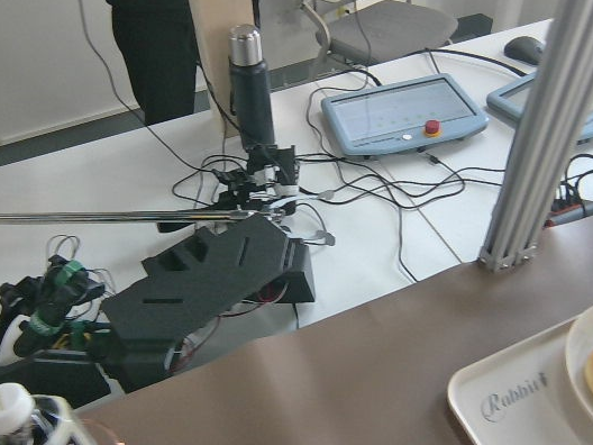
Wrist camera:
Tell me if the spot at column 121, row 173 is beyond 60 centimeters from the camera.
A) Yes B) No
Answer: A
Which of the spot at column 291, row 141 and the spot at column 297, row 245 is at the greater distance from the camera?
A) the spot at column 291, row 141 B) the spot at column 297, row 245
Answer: A
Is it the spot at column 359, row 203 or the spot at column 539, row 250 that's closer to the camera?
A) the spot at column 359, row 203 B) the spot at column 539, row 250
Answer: B
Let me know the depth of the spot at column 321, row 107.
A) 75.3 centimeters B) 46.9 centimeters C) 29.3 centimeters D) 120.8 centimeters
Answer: D
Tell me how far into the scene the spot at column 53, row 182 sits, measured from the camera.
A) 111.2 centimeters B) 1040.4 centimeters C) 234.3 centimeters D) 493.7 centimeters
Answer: A
